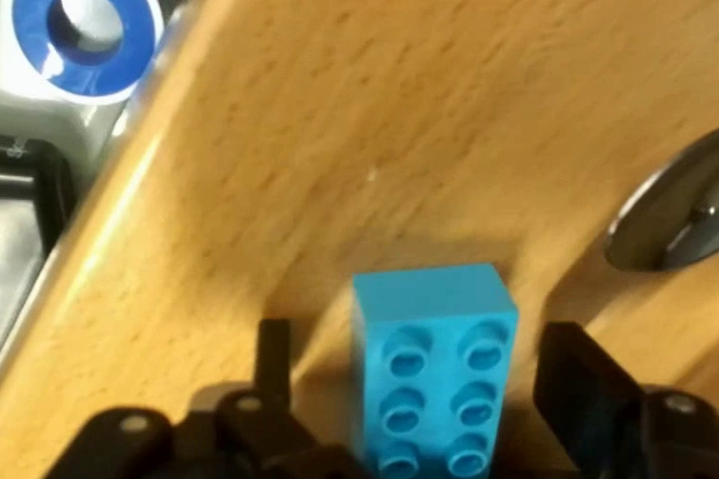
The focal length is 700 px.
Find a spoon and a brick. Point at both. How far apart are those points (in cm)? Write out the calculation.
Spoon: pixel (713, 197), depth ≈ 14.1 cm
Brick: pixel (435, 393), depth ≈ 15.1 cm
Gap across the image ≈ 6.8 cm
Depth gap = 15.1 − 14.1 = 1.0 cm
Distance = √(gap across the image² + depth gap²) = √(6.8² + 1.0²) = 6.9 cm
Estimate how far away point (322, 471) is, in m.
0.096
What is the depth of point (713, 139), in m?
0.138
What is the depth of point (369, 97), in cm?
13.4
